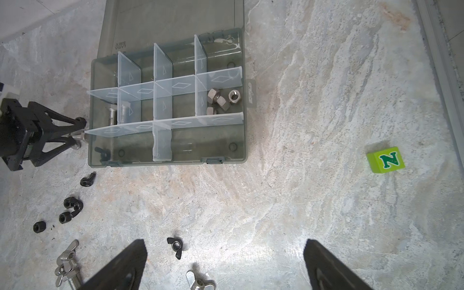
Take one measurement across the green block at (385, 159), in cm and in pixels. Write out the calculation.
True span ~ 2.8 cm
Opposite edges: (383, 150), (388, 171)
Span in the image = sqrt((388 - 383)**2 + (171 - 150)**2) = 22 px
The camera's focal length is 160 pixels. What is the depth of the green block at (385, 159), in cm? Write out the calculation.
Depth = focal length * true span / span in the image = 160 * 2.8 / 22 = 20.4 cm
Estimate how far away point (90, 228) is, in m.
0.355
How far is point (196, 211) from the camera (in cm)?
30.2
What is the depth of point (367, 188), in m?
0.244
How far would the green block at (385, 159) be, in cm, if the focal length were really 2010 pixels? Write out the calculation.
Depth = focal length * true span / span in the image = 2010 * 2.8 / 22 = 255.8 cm
